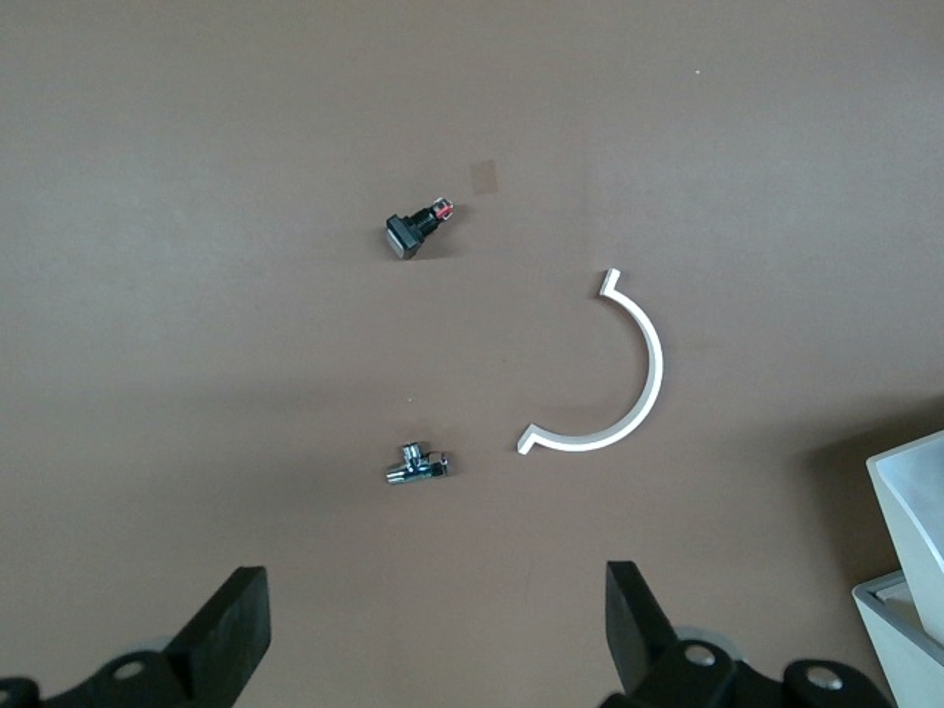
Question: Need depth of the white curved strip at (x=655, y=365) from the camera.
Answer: 53.1 centimetres

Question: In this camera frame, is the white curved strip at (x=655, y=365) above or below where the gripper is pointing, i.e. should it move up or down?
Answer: up

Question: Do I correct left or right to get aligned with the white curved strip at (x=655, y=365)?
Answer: right

